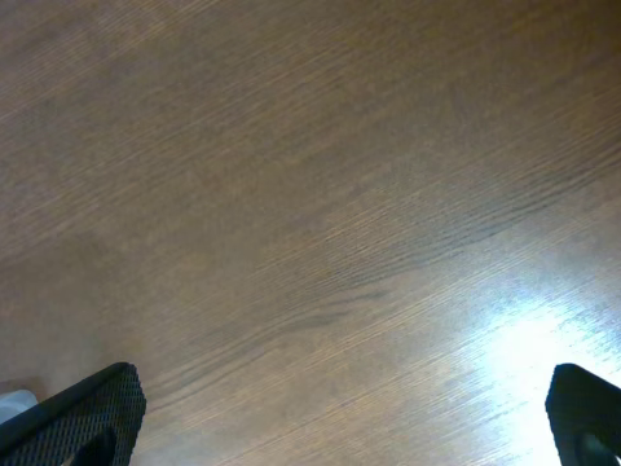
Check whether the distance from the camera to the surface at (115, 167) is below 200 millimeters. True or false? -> False.
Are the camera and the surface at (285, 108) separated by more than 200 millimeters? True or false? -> True.
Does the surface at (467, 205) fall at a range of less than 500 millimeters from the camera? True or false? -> True.
